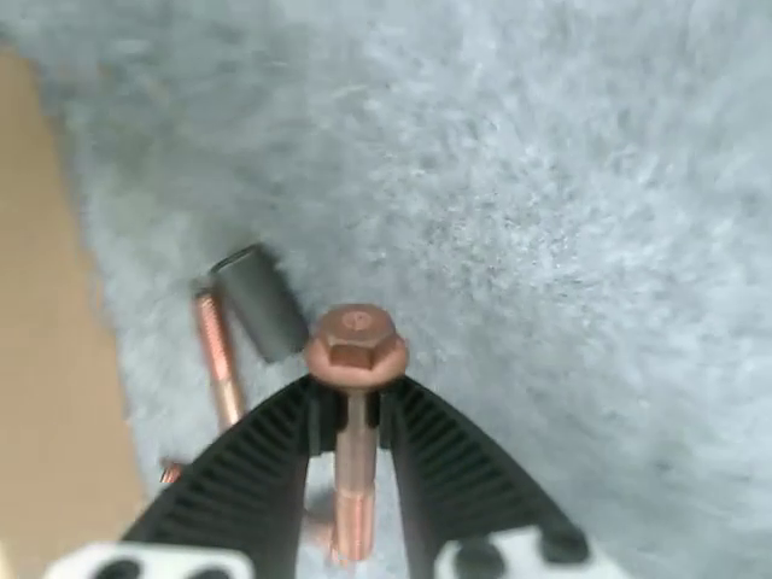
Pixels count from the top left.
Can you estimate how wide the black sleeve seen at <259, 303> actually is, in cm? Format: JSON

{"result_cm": 1.8}

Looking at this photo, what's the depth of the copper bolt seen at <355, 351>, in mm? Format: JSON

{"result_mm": 117}

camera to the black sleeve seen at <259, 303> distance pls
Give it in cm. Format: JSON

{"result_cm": 16.0}

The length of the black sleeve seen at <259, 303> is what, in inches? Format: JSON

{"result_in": 1.4}

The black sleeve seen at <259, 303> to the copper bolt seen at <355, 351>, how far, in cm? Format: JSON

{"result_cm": 5.4}

